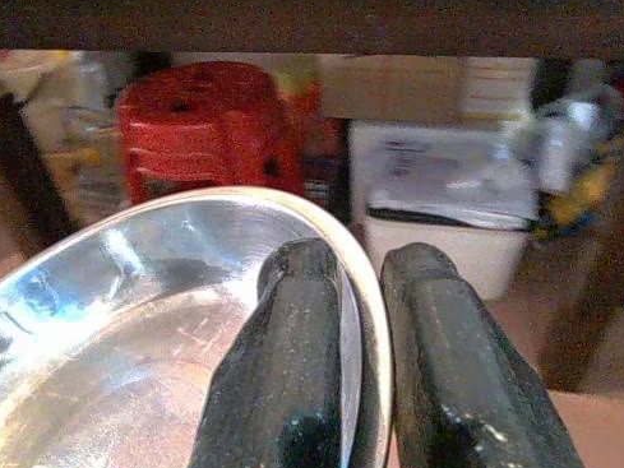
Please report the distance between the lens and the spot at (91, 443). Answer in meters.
0.15
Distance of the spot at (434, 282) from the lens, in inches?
3
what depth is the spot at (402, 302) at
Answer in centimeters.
8
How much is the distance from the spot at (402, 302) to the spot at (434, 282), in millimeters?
6
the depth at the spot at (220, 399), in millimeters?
63
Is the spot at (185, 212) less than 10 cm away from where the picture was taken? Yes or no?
no
